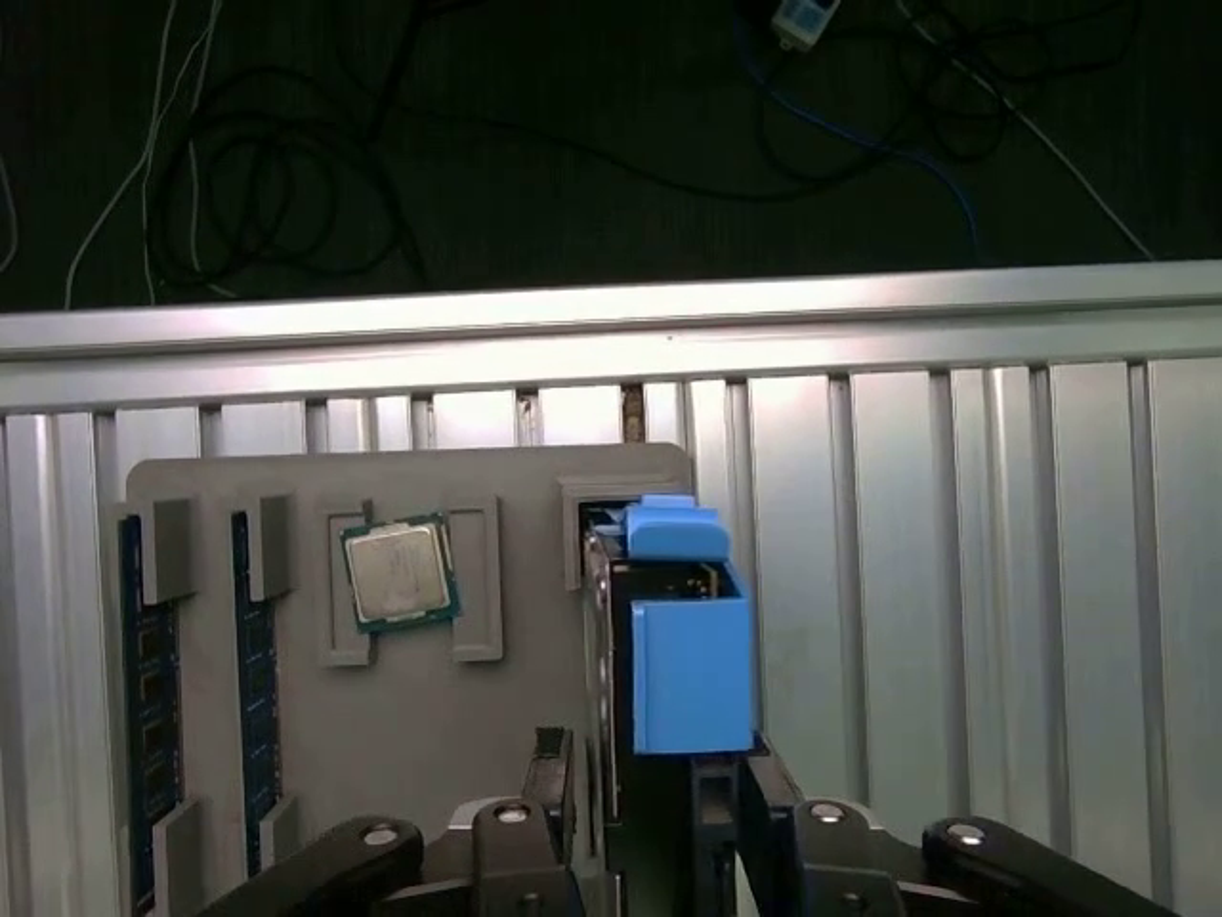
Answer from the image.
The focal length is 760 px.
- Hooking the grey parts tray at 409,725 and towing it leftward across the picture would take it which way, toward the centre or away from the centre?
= away from the centre
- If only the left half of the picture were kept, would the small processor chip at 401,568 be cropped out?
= no
